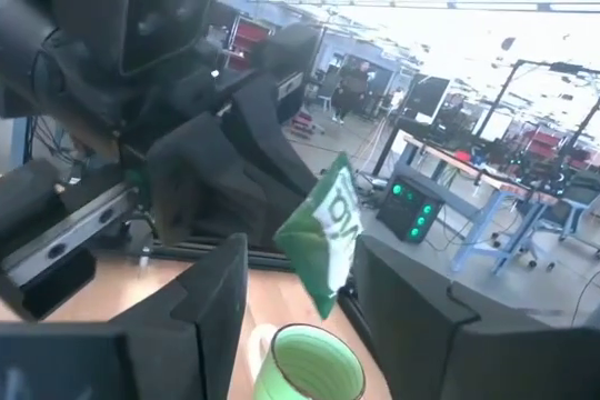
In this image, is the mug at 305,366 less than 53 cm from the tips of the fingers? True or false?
true
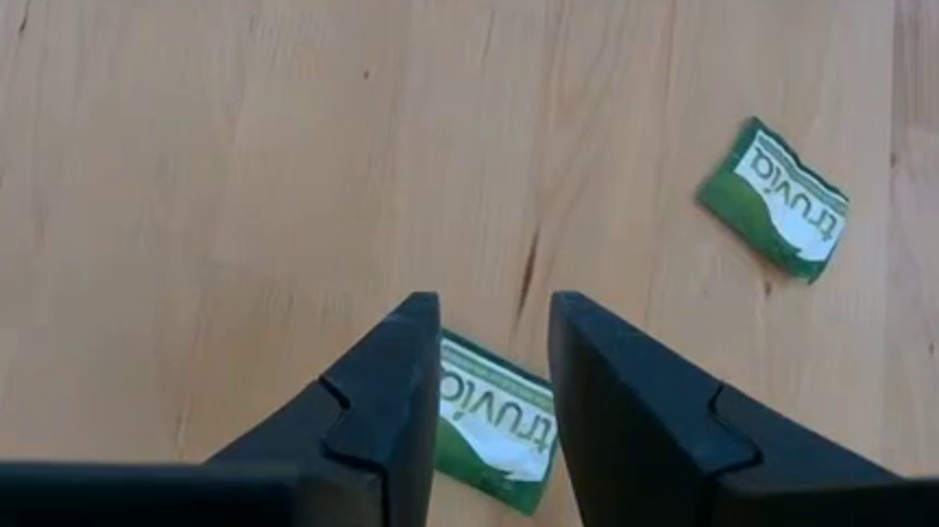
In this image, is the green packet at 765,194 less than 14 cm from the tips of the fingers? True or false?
false
